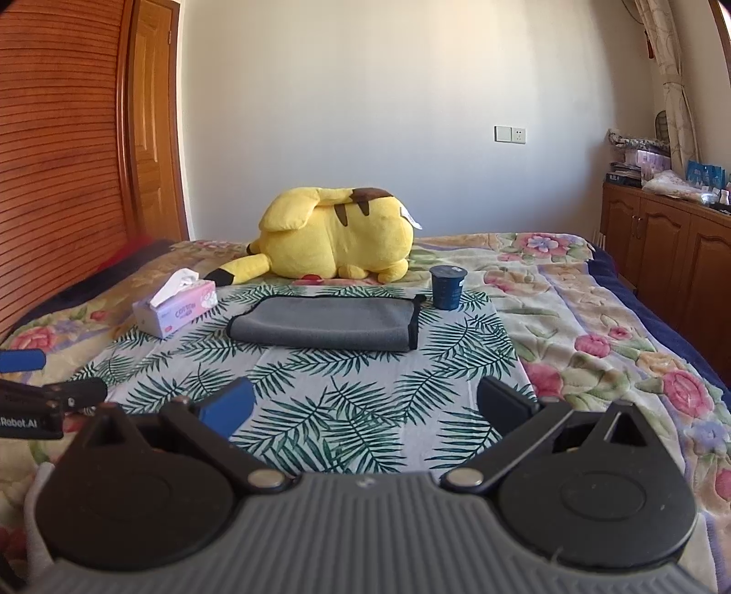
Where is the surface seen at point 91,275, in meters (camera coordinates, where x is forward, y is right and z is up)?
(0.709, -0.770, 0.069)

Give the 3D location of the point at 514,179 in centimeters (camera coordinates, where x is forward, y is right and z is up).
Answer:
(158.1, 77.1, 63.5)

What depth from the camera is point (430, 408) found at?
361mm

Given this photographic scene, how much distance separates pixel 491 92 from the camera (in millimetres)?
1416

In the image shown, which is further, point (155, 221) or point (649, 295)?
point (155, 221)

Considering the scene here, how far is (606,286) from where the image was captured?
0.711 m

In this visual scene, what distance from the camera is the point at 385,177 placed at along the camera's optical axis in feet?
5.545

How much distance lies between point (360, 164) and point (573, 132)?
1193 millimetres

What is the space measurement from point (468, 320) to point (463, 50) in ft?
5.172

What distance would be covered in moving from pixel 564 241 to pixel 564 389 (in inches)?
28.36

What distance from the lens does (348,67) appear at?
1468 millimetres

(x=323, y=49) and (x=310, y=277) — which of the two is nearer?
(x=310, y=277)

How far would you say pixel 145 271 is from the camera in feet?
2.640

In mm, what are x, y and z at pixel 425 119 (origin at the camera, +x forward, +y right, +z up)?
(1536, 294, 922)

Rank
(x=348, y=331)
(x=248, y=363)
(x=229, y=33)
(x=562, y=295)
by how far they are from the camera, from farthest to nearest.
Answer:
(x=229, y=33) → (x=562, y=295) → (x=348, y=331) → (x=248, y=363)

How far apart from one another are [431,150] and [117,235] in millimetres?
1465

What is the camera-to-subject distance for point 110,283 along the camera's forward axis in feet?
2.365

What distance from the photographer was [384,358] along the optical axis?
460mm

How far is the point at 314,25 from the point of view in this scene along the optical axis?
137.7 centimetres

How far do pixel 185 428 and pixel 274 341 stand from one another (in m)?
0.433

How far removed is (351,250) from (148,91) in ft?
5.568

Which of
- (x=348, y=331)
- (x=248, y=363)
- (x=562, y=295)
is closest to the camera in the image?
(x=248, y=363)

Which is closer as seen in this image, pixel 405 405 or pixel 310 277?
pixel 405 405
